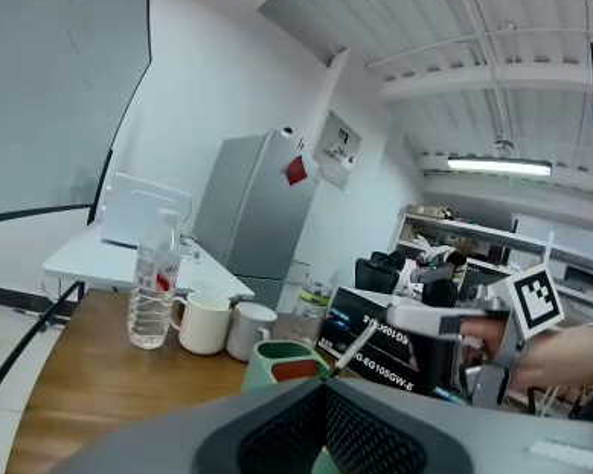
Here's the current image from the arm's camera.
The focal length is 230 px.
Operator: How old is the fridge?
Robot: I can't tell the fridge's age from a photo.
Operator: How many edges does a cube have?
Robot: Twelve edges.
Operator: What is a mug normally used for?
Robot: A mug is normally used for drinking hot drinks such as coffee or tea.
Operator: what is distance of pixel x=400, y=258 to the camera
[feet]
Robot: 7 ft
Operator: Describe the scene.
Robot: A gripper is over a brown wooden table holding a clear plastic bottle, two light-coloured mugs, a green container and dark boxes. Behind it are a small white table, a grey fridge and cluttered shelves. A hand and a device with a black-and-white square tag are on the right.
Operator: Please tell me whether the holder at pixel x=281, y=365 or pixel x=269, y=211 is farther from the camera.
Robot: pixel x=269, y=211
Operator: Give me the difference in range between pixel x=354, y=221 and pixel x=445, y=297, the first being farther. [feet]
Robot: 4 ft
